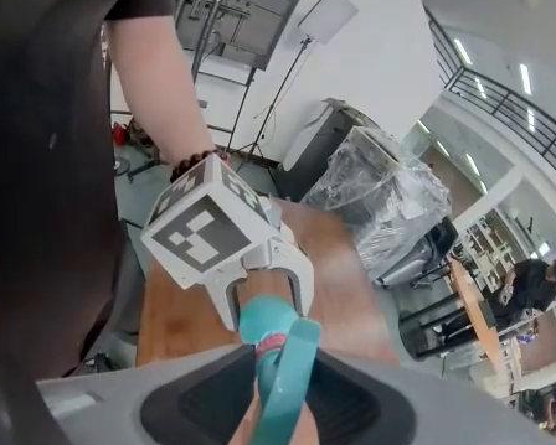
**Question:** How far is the trigger near (x=278, y=412) located from the surface at (x=195, y=269)? Measure in m. Round it.
**Answer:** 0.11 m

**Question:** Please tell me the depth of the trigger near (x=278, y=412) as seen from the camera. Measure in m. Round it.
**Answer:** 0.05 m

**Question:** How far does the surface at (x=246, y=362) lie from the point of view of this shot? Measure in m. Round it.
**Answer:** 0.08 m

**Question:** Give me the range from the camera to the surface at (x=278, y=419). Measure in m. Round it.
**Answer:** 0.05 m

